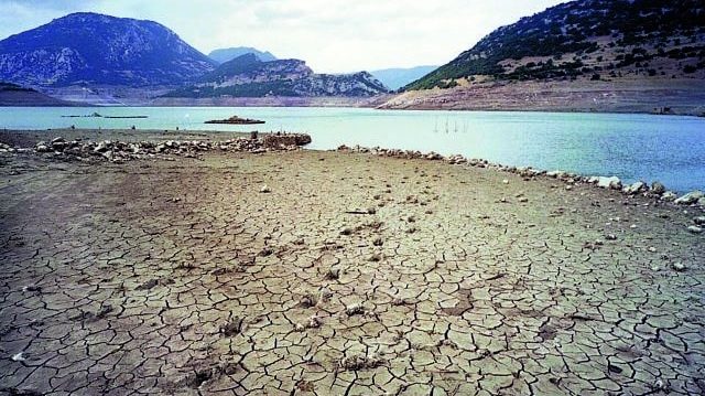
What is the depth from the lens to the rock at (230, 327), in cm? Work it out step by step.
Edges: (218, 328), (241, 328)
True span parallel to the image plane: about 25.1 cm
Apparent span = 241 - 218 = 23 px
Focal length: about 410 px
Distance from the camera = focal length * true span / apparent span = 410 * 25.1 / 23 = 447.4 cm
